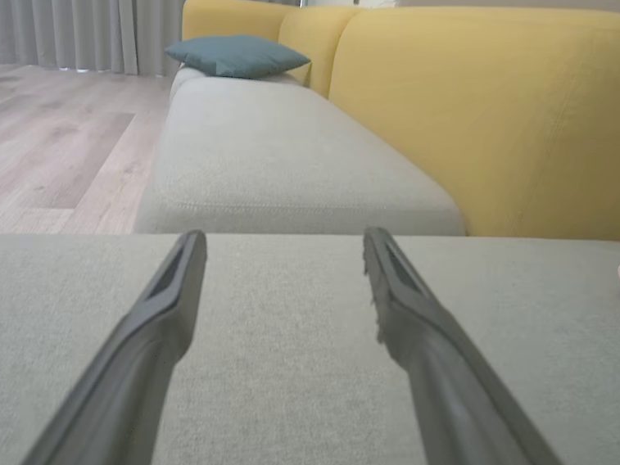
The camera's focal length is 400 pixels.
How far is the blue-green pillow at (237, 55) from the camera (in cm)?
178.1
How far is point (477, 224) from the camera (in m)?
0.73
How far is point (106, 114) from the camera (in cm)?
218.9
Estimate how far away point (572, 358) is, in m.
0.31
